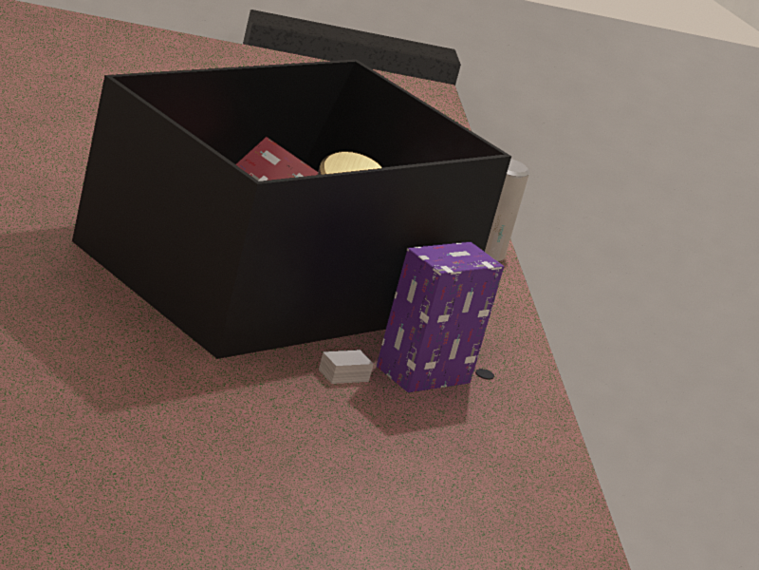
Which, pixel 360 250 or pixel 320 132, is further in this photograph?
pixel 320 132

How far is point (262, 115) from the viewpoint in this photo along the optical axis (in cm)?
275.2

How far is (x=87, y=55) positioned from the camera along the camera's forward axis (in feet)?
10.62

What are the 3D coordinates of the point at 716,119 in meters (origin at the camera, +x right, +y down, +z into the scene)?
(1.037, -0.509, 6.676)

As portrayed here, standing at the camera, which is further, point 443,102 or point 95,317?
point 443,102

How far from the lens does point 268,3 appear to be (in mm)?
6651

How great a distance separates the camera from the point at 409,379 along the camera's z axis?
8.182 feet

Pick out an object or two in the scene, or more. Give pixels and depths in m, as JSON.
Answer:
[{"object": "block", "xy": [345, 367], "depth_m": 2.473}]

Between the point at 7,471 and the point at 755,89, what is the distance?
205.57 inches

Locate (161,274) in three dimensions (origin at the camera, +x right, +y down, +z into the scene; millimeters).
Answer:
(-253, -13, 2520)

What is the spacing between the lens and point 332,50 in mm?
5845

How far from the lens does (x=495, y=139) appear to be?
604.5 centimetres

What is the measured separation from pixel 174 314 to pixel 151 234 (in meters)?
0.10

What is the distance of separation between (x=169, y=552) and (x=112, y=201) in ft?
2.03

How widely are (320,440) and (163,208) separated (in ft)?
1.15

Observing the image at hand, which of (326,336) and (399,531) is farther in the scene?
(326,336)

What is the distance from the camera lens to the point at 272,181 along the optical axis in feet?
7.83

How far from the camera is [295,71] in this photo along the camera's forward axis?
2754 millimetres
